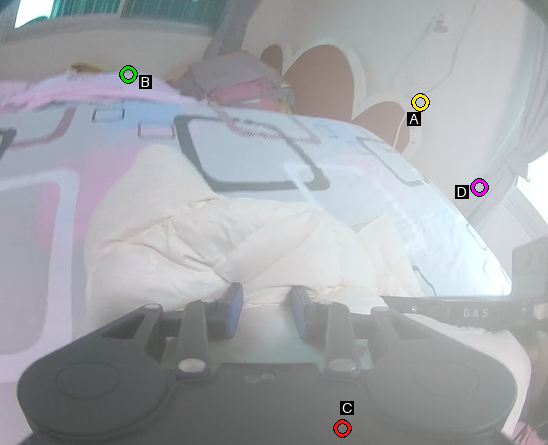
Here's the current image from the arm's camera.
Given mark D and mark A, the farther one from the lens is mark A.
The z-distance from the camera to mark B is 23.8 inches.
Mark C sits 1.6 inches from the camera.
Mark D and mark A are 19.7 inches apart.
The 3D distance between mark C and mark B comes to 35.9 inches.
